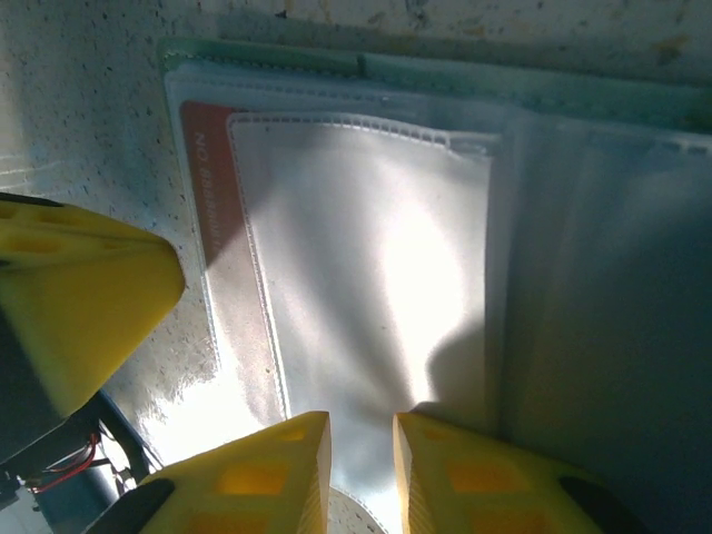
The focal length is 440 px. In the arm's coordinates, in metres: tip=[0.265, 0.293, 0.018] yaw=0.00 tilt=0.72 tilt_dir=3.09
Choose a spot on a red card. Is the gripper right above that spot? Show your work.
Red card: pixel (206, 167)
Going straight down, the gripper lands at: (380, 419)
Gap right in the image ≈ -0.054 m
Gap up in the image ≈ 0.050 m
Image right, in the arm's axes = (cos(yaw), sin(yaw)) = (cos(0.00), sin(0.00)) = (1.000, 0.000)
Image up, in the arm's axes = (-sin(yaw), cos(yaw)) = (0.000, 1.000)
Move = gap right * image right + gap up * image up = -0.054 * (1.000, 0.000) + 0.050 * (0.000, 1.000) = (-0.054, 0.050) m
Goal = tip + move = (0.265, 0.293) + (-0.054, 0.050) = (0.211, 0.343) m
Length of the move = sqrt((-0.054)^2 + 0.050^2) = 0.074 m
Lined up (within 0.02 m)? 0.074 >= 0.02, so no
